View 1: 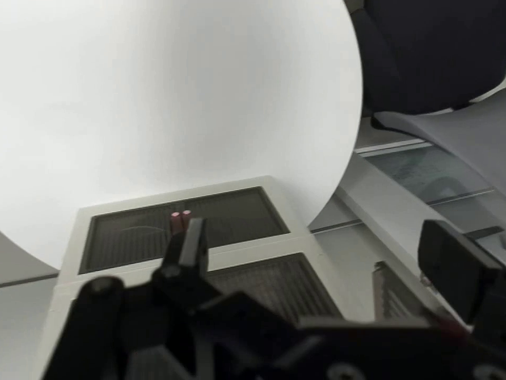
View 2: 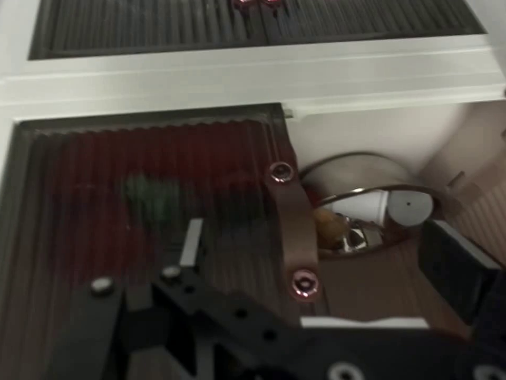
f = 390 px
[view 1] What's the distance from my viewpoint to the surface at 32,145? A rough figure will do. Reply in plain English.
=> Roughly 764 mm.
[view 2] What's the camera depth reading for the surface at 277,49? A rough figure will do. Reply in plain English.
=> It's 316 mm away.
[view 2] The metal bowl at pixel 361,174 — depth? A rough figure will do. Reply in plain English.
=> Roughly 393 mm.
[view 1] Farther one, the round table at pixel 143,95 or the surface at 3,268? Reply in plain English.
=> The surface at 3,268 sits farther back.
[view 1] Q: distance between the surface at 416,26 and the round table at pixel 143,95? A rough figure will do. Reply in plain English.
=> 764 mm
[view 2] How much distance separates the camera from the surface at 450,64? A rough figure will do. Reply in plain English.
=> The surface at 450,64 sits about 320 mm away.
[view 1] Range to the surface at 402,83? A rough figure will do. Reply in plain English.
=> 1136 mm.
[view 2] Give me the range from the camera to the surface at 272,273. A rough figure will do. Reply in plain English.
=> Close to 237 mm.
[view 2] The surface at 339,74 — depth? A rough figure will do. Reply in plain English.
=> Maybe 304 mm.
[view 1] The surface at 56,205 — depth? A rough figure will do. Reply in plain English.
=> The camera is 838 mm from the surface at 56,205.
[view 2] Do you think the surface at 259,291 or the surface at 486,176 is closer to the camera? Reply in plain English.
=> The nearer one is the surface at 259,291.
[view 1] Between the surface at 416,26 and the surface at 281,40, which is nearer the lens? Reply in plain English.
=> The surface at 281,40 is closer to the camera.
